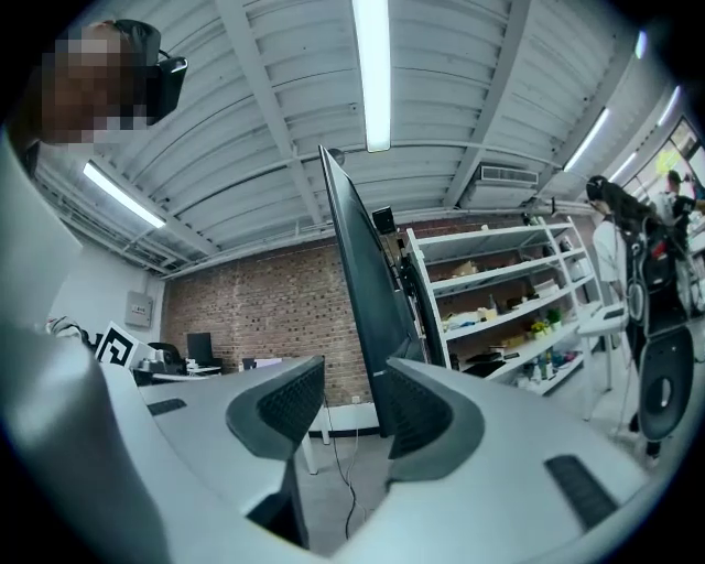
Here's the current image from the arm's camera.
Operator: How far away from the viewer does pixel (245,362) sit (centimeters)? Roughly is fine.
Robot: Approx. 168 cm.
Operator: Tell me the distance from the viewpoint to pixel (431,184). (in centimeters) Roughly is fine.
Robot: Approx. 202 cm.
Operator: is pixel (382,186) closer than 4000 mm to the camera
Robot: Yes.
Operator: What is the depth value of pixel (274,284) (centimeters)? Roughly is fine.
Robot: Approx. 215 cm.
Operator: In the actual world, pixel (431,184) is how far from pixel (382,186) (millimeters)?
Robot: Approx. 711 mm.
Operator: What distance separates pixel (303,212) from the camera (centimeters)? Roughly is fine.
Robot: Approx. 224 cm.
